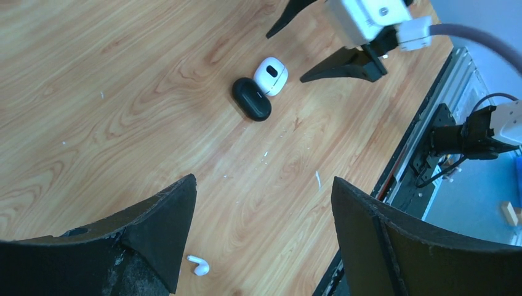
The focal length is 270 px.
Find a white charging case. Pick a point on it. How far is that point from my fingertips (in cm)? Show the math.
Where the fingertips would meet: at (263, 181), depth: about 14.9 cm
White charging case: at (271, 76), depth: about 37.9 cm
Ahead = object depth - fingertip depth = 37.9 - 14.9 = 23.0 cm
Right of the fingertips: about 0.9 cm
Down from the fingertips: about -12.2 cm
Straight-line distance = sqrt(ahead^2 + right^2 + down^2) = sqrt(23.0^2 + 0.9^2 + (-12.2)^2) = 26.1 cm
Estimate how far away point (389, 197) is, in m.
0.525
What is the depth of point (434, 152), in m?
0.585
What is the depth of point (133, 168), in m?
0.309
